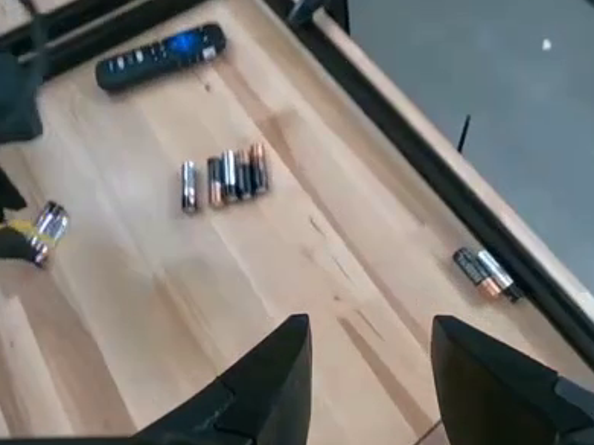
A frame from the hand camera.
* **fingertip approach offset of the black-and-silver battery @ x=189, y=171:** 36.6 cm
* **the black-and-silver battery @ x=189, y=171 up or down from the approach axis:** down
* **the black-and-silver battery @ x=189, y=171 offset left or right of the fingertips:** 14.5 cm to the left
